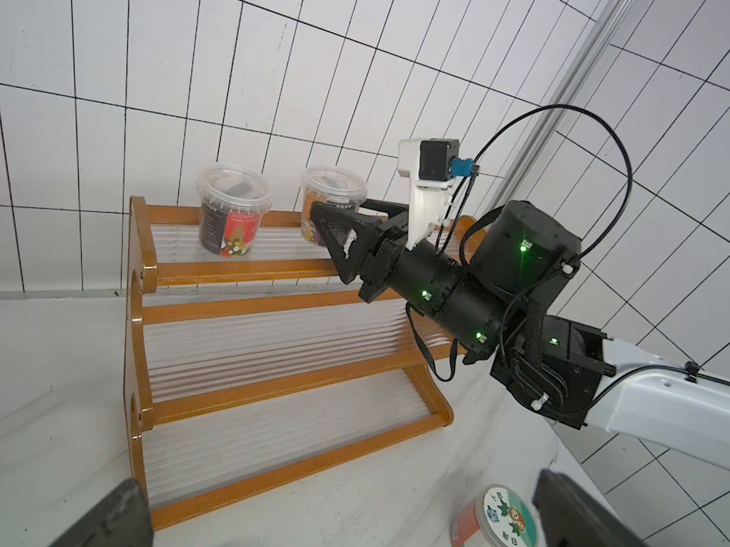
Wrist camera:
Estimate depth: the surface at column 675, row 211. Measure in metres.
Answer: Roughly 0.72m.
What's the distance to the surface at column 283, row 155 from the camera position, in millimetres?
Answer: Roughly 643mm.
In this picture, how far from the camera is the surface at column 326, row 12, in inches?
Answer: Roughly 21in.
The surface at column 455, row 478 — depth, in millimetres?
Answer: Roughly 646mm.
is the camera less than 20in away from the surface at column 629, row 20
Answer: No.
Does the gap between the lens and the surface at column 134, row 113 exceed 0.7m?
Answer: No.
